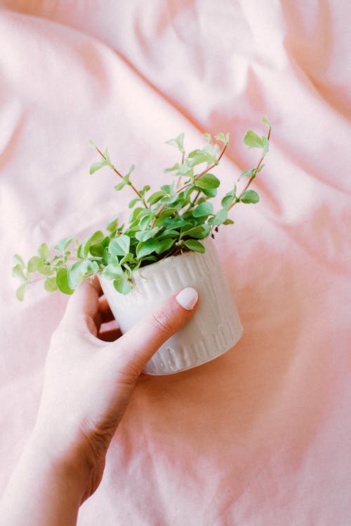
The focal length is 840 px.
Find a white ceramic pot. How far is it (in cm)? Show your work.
Pixel: (203, 322)
Edges: (100, 276), (232, 345)
Apparent span = sqrt((232 - 100)**2 + (345 - 276)**2) = 149 px
Real span ~ 9.2 cm
Depth = focal length * real span / apparent span = 840 * 9.2 / 149 = 51.9 cm
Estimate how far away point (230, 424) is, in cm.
58.2
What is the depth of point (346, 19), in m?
0.634
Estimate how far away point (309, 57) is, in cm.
63.3
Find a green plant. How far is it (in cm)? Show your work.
Pixel: (147, 220)
Edges: (17, 296), (267, 151)
Apparent span = sqrt((267 - 17)**2 + (296 - 151)**2) = 289 px
Real span ~ 17.6 cm
Depth = focal length * real span / apparent span = 840 * 17.6 / 289 = 51.2 cm
